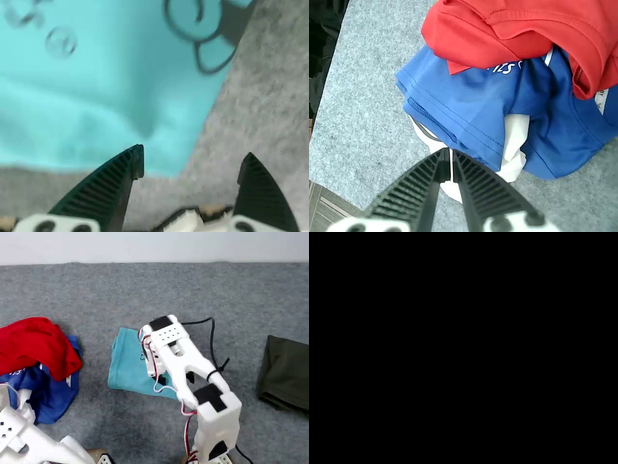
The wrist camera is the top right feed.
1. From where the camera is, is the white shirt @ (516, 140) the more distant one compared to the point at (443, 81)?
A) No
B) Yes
A
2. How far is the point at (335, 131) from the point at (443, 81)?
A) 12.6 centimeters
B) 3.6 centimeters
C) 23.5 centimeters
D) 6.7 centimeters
C
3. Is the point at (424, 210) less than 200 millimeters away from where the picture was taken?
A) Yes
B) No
A
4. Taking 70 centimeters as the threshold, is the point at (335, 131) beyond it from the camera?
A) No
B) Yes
A
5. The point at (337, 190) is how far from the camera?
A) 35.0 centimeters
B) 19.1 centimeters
A
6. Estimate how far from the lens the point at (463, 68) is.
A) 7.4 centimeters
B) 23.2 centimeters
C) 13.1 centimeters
B
